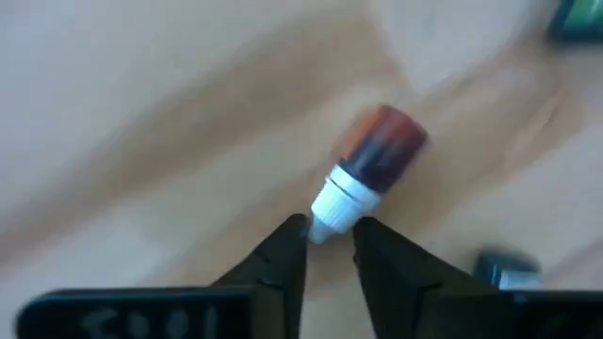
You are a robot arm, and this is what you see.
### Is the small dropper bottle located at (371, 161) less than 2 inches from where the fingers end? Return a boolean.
True

